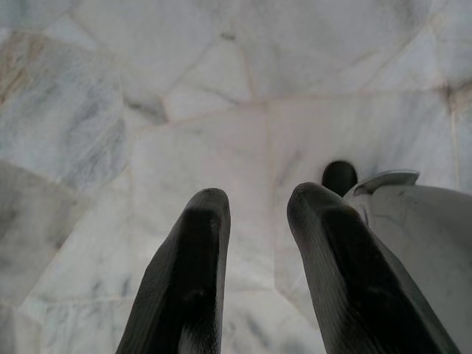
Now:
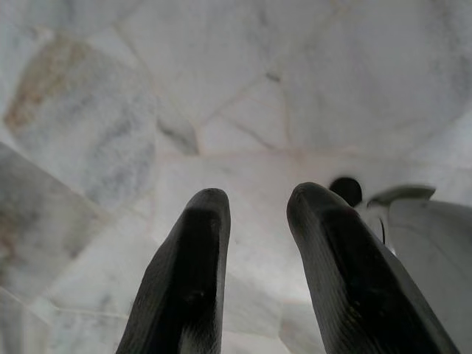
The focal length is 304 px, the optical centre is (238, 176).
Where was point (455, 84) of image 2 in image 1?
[398, 15]
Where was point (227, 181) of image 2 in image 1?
[200, 144]
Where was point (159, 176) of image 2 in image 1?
[133, 150]
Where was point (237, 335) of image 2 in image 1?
[234, 294]
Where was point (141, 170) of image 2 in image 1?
[115, 147]
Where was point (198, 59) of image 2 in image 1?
[154, 31]
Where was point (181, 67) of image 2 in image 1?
[139, 41]
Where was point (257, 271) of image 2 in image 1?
[242, 226]
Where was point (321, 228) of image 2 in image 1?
on the gripper
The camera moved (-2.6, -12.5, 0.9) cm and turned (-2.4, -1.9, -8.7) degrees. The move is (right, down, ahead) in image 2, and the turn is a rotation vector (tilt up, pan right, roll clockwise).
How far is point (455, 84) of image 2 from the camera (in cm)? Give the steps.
Same point in image 1: (398, 15)
Lens distortion: small
Corrected for the turn = (398, 15) rotated by (2.4, 1.9, 8.7) degrees = (439, 23)
Shift in y = 23 - 84 = -61 px
Pixels from centre = 23 - 176 = -153 px
Depth = (focal length · move down - pixels from centre · move ahead) / shift = (304 · (-12.5) - (-153) · 0.9) / (-61) = (-3800 - (-137.7)) / (-61) = -3662.3 / (-61) = 60.0 cm
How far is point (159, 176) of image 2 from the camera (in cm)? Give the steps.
Same point in image 1: (133, 150)
Lens distortion: small
Corrected for the turn = (133, 150) rotated by (2.4, 1.9, 8.7) degrees = (150, 123)
Shift in y = 123 - 176 = -53 px
Pixels from centre = 123 - 176 = -53 px
Depth = (focal length · move down - pixels from centre · move ahead) / shift = (304 · (-12.5) - (-53) · 0.9) / (-53) = (-3800 - (-47.7)) / (-53) = -3752.3 / (-53) = 70.8 cm
